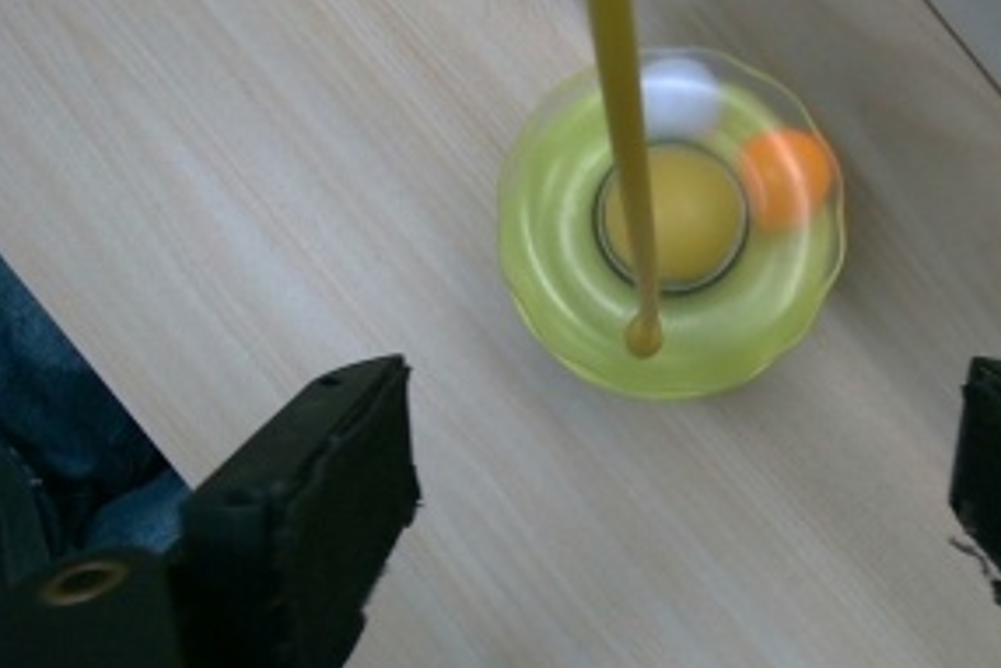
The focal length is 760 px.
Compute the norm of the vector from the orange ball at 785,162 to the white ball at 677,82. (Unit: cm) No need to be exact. 3 centimeters
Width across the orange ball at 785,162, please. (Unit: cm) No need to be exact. 2 centimeters
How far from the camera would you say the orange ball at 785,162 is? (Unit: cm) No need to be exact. 17 centimeters
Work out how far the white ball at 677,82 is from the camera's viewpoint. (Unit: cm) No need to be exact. 17 centimeters
